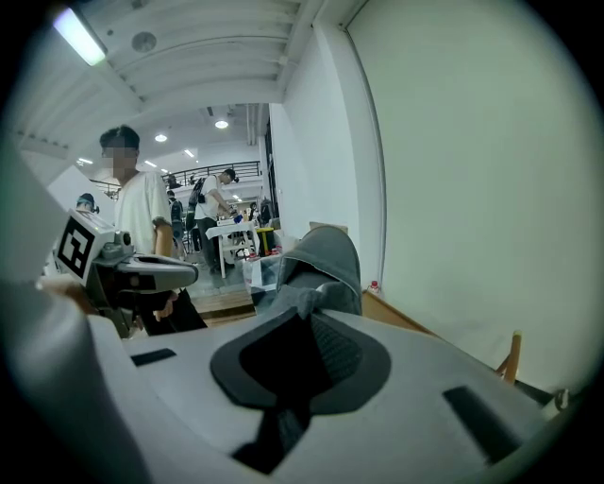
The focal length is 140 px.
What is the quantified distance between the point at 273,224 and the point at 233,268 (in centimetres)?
142.5

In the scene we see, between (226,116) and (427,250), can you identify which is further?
(226,116)

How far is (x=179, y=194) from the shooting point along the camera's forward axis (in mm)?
4330

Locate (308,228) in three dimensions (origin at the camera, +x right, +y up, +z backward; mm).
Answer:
(38, 89, -1425)

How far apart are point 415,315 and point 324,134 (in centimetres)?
119.5

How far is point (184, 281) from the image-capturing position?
0.501 feet

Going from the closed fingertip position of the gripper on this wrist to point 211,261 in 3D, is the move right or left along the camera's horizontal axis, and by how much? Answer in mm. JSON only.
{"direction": "left", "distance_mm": 1430}

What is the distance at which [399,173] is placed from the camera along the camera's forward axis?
0.57m

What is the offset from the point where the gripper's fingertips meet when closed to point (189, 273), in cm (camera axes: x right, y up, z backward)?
(-14.8, 0.4, -5.1)

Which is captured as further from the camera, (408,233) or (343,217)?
(343,217)

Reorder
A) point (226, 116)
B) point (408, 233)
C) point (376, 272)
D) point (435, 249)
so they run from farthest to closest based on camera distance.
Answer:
point (226, 116)
point (376, 272)
point (408, 233)
point (435, 249)

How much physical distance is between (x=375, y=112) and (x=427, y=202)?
575mm

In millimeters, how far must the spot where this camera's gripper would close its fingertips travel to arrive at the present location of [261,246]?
2938

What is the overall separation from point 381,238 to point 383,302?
0.33 meters

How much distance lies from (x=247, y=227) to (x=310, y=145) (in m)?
1.31

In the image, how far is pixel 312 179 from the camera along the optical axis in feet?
3.75

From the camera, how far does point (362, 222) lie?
685mm

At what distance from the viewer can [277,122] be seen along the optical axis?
2.04 m

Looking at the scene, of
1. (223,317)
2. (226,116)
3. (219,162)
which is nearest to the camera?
(223,317)

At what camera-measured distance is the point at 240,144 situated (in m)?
5.18

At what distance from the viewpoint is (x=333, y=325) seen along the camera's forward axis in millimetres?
82

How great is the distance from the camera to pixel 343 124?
615 mm

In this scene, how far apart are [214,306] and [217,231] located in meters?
0.95

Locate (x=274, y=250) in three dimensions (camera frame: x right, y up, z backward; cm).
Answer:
(-35.3, -16.2, -163.7)

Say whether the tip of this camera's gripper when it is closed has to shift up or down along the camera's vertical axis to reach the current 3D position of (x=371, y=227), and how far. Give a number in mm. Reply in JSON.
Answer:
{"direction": "up", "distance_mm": 104}

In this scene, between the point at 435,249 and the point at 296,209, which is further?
the point at 296,209

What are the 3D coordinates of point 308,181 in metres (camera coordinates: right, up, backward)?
(0.035, 0.505, -1.251)
